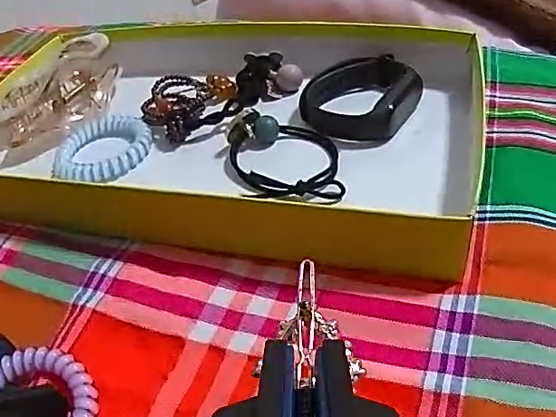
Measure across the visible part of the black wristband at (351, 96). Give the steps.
True size ≈ 6.0 cm
Edge pixels: (302, 94), (418, 101)
Apparent size = √((418 − 302)² + (101 − 94)²) = 116 px
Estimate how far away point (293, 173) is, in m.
0.26
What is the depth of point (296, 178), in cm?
25.2
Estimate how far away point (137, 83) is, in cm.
34.3
